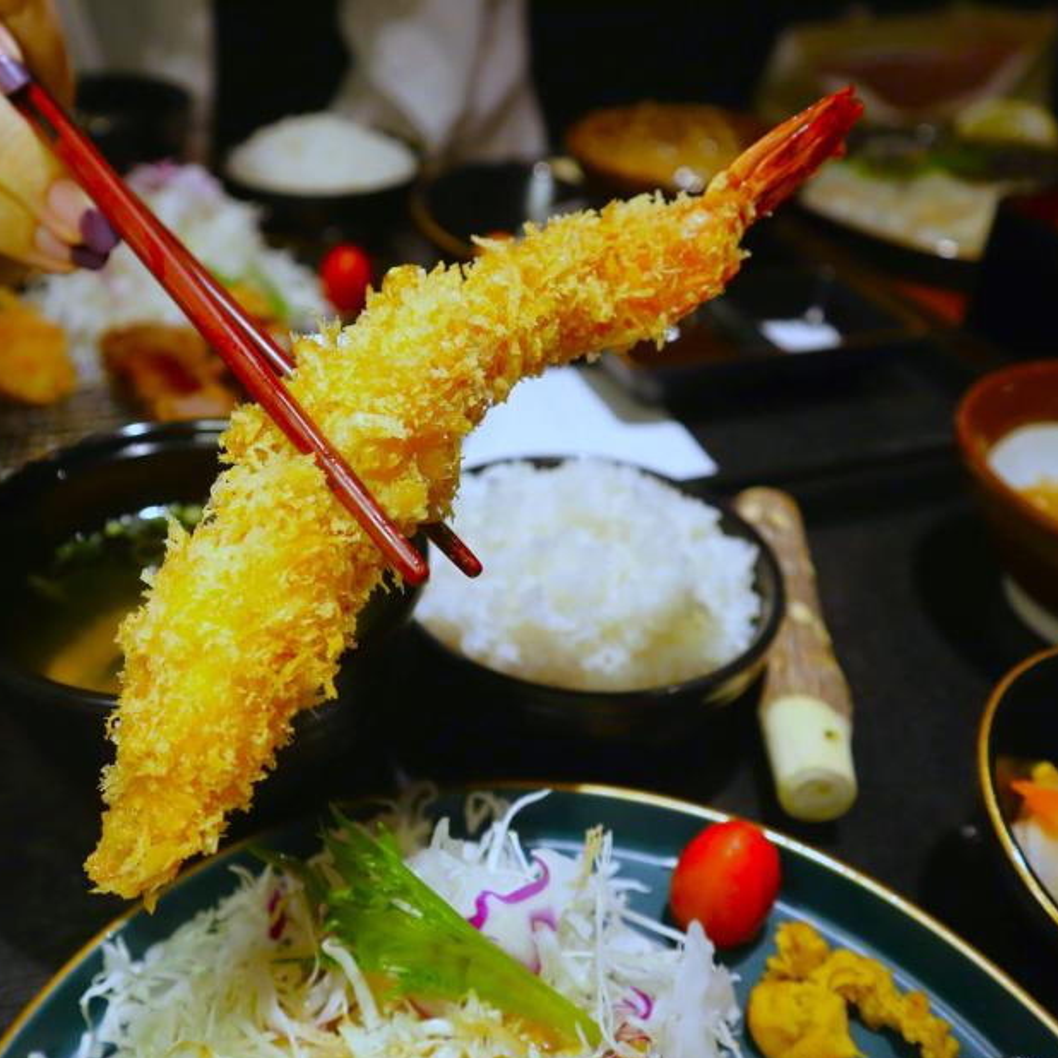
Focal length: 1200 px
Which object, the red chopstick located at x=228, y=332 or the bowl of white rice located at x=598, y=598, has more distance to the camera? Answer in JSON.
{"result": "bowl of white rice"}

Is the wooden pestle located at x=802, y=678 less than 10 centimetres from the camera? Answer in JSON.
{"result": false}

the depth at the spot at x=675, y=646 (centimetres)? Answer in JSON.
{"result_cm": 33.2}

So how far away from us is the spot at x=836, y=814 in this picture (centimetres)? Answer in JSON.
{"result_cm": 30.8}

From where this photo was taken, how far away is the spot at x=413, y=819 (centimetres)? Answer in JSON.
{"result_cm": 29.0}

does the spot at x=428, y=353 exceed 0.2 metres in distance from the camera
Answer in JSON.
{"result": true}

